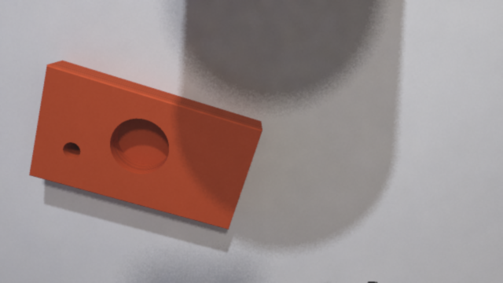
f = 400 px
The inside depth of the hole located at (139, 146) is 0.010 m.
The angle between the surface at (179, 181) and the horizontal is 0°.
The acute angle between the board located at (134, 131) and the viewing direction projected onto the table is 69°.
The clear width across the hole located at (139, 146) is 0.022 m.
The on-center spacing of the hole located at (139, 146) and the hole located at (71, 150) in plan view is 0.025 m.
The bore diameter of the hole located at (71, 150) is 0.006 m.
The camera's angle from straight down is 18°.
